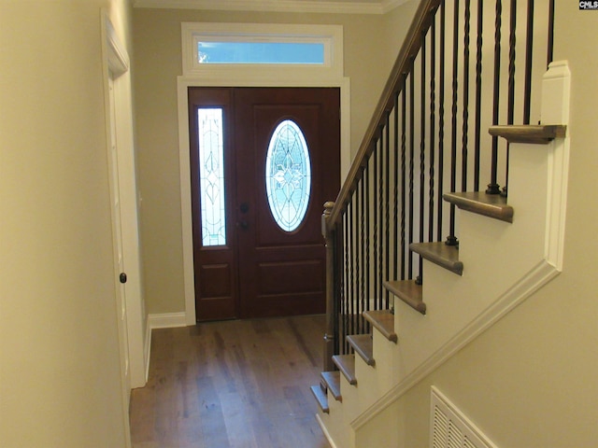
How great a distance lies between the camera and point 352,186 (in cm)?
276

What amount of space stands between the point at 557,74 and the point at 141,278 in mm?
3601

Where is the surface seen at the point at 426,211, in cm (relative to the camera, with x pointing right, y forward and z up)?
(109, 498, 11)

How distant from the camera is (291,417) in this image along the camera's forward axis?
3494 millimetres

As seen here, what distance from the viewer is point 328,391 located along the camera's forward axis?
10.4 ft

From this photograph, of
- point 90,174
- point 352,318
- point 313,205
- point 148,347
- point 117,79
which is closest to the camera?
point 90,174

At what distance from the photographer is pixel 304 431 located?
10.9 ft

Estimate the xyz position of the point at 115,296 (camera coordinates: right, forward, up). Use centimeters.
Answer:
(-75, 237, -30)

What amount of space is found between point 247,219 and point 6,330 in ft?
14.0

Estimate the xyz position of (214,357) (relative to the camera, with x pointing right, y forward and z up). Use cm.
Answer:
(-65, 446, -103)

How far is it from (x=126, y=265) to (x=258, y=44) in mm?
2402

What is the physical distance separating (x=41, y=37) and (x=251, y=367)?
10.9ft

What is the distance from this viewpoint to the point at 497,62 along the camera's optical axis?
162 cm

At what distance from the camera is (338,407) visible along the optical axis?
3000mm

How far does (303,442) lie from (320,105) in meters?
3.06

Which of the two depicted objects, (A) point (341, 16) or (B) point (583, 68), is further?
(A) point (341, 16)

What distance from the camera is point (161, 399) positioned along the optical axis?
3766 millimetres

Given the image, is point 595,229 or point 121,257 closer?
point 595,229

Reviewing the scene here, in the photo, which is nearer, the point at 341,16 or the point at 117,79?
the point at 117,79

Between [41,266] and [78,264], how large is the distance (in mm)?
398

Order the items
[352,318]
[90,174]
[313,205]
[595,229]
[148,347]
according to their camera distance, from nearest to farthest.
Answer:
[595,229]
[90,174]
[352,318]
[148,347]
[313,205]

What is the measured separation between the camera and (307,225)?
536 cm

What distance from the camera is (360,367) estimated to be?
8.51 ft
